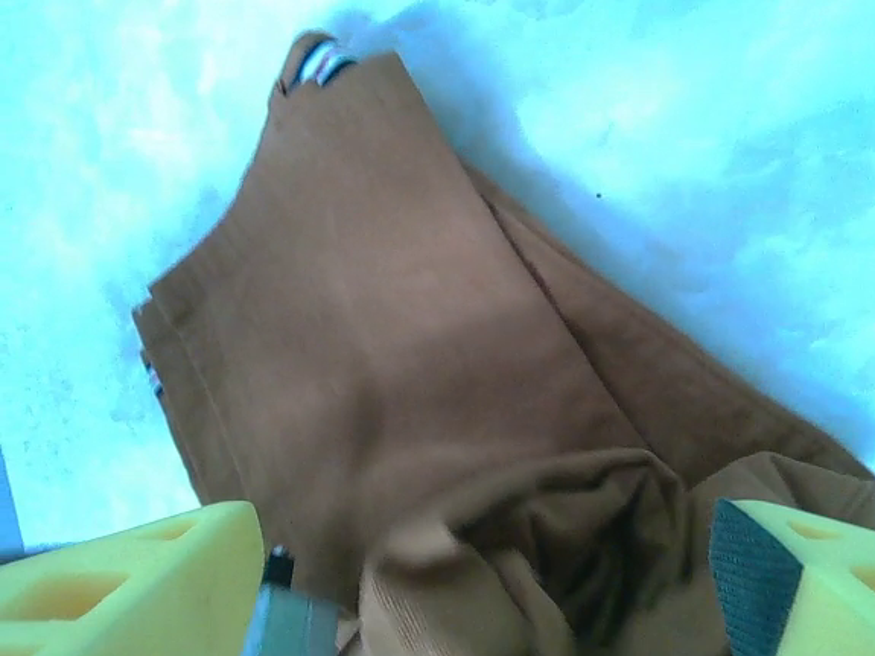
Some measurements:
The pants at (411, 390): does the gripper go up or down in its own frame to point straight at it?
down
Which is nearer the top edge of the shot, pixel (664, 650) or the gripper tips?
the gripper tips
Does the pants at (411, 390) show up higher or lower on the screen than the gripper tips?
higher
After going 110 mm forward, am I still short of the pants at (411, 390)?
yes
